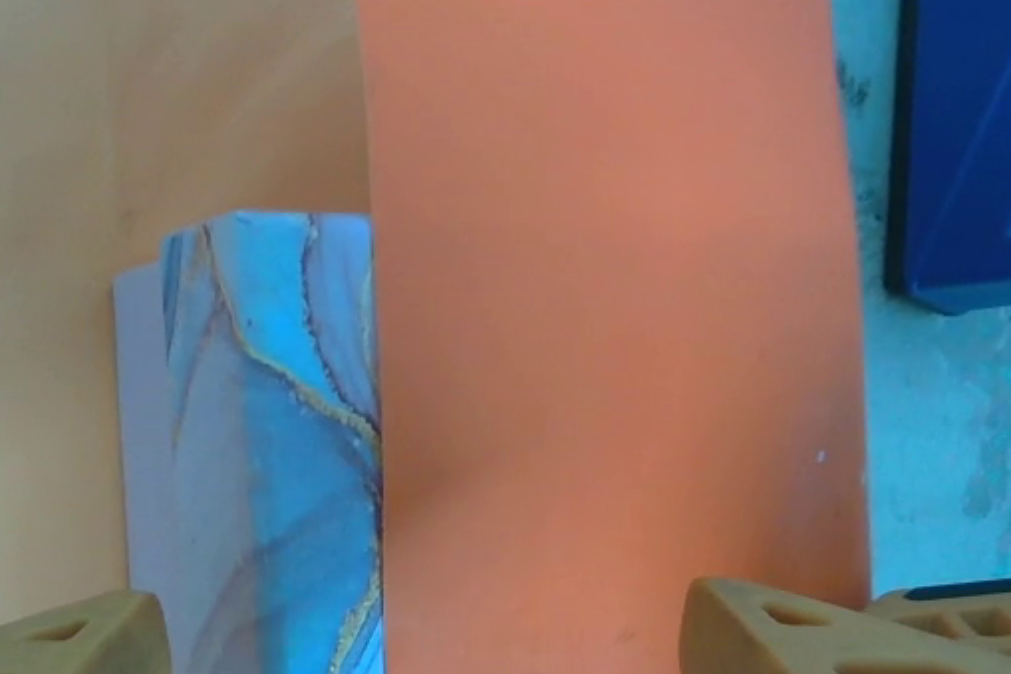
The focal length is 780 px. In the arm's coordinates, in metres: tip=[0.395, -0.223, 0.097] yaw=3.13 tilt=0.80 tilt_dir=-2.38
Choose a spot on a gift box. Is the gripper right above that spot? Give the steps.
Gift box: pixel (261, 500)
Where the gripper would land: (374, 600)
Offset right in the image: about -0.017 m
Offset up in the image: about 0.015 m
Image right, in the arm's axes = (cos(yaw), sin(yaw)) = (cos(3.13), sin(3.13)) = (-1.000, 0.012)
Image up, in the arm's axes = (-sin(yaw), cos(yaw)) = (-0.012, -1.000)
Move = offset right * image right + offset up * image up = -0.017 * (-1.000, 0.012) + 0.015 * (-0.012, -1.000) = (0.017, -0.015) m
New position = tip + move = (0.395, -0.223) + (0.017, -0.015) = (0.412, -0.238) m
Distance to move = sqrt(0.017^2 + (-0.015)^2) = 0.023 m
Lined up (within 0.02 m)? 0.023 >= 0.02, so no
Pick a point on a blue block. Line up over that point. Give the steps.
Blue block: pixel (976, 142)
Where the gripper would land: (374, 600)
Offset right in the image: about 0.311 m
Offset up in the image: about 0.131 m
Image right, in the arm's axes = (cos(yaw), sin(yaw)) = (cos(3.13), sin(3.13)) = (-1.000, 0.012)
Image up, in the arm's axes = (-sin(yaw), cos(yaw)) = (-0.012, -1.000)
Move = offset right * image right + offset up * image up = 0.311 * (-1.000, 0.012) + 0.131 * (-0.012, -1.000) = (-0.313, -0.127) m
New position = tip + move = (0.395, -0.223) + (-0.313, -0.127) = (0.082, -0.350) m
Distance to move = sqrt((-0.313)^2 + (-0.127)^2) = 0.338 m
Lined up to begin with (within 0.02 m)? 0.338 >= 0.02, so no
